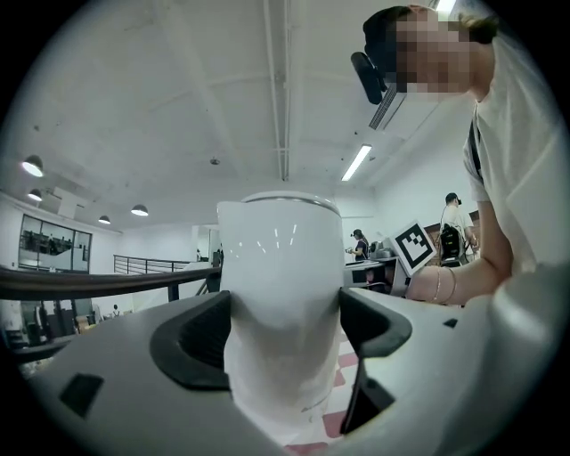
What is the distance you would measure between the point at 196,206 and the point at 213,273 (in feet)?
12.474

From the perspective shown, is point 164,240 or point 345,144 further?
point 164,240

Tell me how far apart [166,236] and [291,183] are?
4683mm

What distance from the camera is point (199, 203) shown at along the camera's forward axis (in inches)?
147.27

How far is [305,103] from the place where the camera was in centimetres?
173.3

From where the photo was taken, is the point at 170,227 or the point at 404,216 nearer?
the point at 404,216

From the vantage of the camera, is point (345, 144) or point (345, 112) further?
point (345, 144)

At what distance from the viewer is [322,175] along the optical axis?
3842mm

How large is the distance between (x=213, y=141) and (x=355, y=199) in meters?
4.112

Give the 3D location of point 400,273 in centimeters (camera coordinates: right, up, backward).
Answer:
(16.1, -6.6, -14.9)

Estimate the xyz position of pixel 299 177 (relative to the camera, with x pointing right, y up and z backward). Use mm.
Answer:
(425, 1490, -3923)

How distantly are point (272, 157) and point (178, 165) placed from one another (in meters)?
2.629

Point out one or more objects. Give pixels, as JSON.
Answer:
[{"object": "kettle", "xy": [280, 258]}]

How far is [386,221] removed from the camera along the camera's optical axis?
3.424 metres

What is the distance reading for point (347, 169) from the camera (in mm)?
2629

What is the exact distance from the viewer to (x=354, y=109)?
5.636 ft

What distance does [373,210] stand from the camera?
377.0 centimetres

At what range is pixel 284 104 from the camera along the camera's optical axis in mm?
1786
